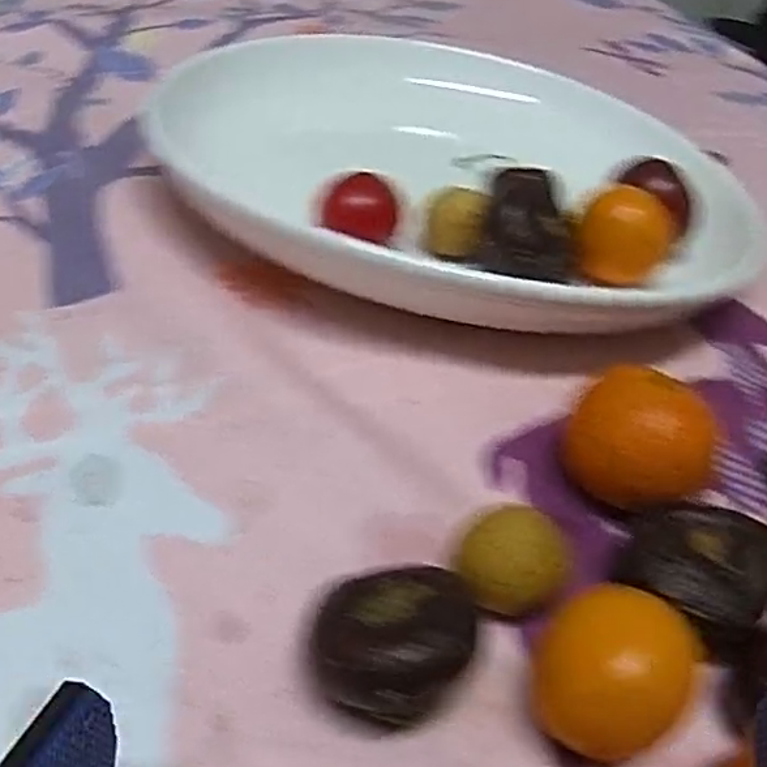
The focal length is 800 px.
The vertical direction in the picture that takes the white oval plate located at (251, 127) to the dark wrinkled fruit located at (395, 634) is down.
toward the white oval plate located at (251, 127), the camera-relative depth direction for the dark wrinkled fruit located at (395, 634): farther
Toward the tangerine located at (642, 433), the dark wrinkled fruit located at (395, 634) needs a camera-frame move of 2.4 in right, 1.6 in up and 1.9 in forward.
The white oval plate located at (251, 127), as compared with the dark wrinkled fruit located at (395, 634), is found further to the left in the image.
